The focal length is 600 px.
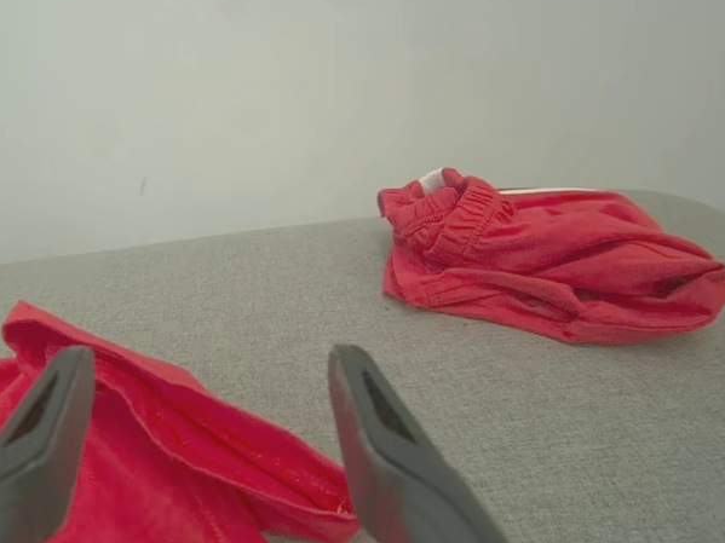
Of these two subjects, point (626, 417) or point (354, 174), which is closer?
point (626, 417)

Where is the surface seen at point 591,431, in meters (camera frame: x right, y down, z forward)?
(0.086, 0.062, 0.250)

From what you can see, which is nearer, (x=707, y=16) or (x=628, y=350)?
(x=628, y=350)

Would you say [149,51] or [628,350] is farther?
[149,51]

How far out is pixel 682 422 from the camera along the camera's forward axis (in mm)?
255

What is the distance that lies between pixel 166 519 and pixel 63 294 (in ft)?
0.648

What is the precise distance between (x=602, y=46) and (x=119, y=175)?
1.486 feet

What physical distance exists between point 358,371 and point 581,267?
221 mm

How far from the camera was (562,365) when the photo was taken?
28.5 cm

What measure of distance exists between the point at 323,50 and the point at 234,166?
0.132 meters

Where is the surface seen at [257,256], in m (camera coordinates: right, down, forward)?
(-0.068, -0.009, 0.384)

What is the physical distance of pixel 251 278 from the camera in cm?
35.6

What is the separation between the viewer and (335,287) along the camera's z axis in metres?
0.347

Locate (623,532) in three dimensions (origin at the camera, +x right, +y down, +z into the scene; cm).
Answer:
(8.5, 8.6, 21.3)

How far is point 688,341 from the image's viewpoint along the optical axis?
0.984ft

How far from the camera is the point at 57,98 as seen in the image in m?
0.509

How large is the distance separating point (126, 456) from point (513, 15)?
50.2 cm

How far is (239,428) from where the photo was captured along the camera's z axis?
0.640 ft

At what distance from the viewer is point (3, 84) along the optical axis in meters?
0.493

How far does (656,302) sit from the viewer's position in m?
0.290

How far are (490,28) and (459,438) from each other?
42.5 centimetres
